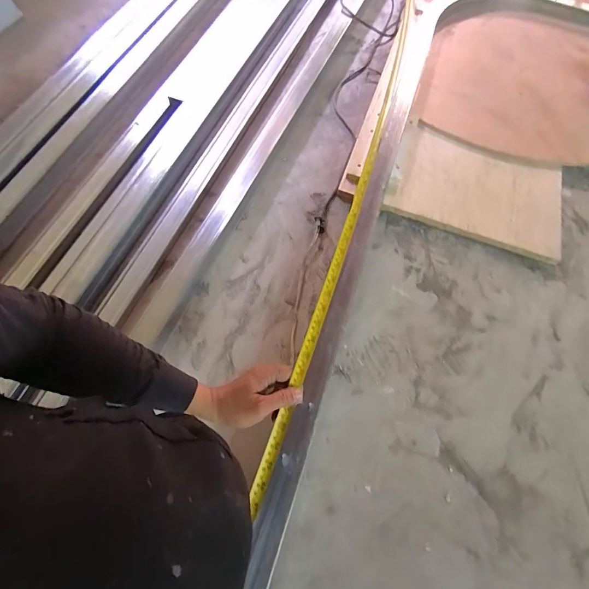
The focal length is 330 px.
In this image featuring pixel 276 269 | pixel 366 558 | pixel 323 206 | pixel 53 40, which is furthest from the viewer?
pixel 53 40

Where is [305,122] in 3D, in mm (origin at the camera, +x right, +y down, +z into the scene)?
(29, -476, 903)

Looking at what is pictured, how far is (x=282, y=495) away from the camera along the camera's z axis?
49.6cm

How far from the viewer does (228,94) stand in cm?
85.4

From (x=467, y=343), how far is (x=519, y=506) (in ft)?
0.93

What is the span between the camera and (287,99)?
2.834 ft

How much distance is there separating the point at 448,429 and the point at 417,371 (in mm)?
115

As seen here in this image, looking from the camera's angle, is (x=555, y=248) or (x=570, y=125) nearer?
(x=555, y=248)

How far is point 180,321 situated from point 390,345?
0.42m

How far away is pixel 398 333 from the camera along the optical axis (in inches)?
26.63

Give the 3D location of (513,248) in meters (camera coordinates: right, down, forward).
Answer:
(0.508, -0.107, 0.757)

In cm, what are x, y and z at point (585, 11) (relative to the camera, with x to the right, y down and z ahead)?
(91.7, -88.9, 102.8)

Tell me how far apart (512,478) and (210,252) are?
2.347 ft

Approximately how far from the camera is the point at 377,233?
776 mm

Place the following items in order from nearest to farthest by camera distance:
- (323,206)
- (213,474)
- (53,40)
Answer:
(213,474), (323,206), (53,40)

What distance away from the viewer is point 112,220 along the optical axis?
69.0 centimetres

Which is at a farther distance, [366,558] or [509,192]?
[509,192]

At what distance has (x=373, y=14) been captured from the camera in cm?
105.5

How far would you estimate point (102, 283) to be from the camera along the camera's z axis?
64.3 centimetres

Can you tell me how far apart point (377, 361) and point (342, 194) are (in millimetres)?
406

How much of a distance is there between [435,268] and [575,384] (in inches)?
13.61

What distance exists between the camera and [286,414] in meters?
0.45
